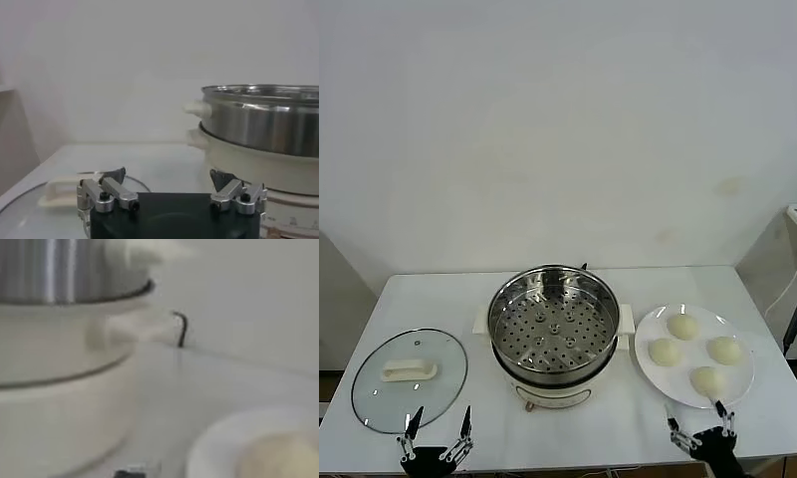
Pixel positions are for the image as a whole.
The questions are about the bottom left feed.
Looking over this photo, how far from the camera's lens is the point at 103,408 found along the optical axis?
0.366 m

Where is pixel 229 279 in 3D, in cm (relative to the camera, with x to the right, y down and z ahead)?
(10.6, -11.7, 69.5)

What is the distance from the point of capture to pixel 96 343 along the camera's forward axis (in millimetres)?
342

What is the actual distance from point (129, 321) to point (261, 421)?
0.652 ft

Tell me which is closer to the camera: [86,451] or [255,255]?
[86,451]

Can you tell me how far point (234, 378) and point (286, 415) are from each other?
0.156 metres

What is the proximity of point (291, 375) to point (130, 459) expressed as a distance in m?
0.357

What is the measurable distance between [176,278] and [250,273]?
0.115 metres

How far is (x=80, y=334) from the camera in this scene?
0.328 m

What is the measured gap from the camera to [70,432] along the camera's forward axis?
1.142ft

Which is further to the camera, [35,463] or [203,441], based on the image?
[203,441]

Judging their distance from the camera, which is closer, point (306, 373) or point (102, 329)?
point (102, 329)

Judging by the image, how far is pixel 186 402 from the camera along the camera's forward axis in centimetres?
54.1

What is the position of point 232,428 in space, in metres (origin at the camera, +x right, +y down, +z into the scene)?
(0.072, 0.069, 0.456)

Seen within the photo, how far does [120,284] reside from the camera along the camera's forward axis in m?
0.340

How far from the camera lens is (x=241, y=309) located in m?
0.698

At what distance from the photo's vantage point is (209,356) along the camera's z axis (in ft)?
2.279

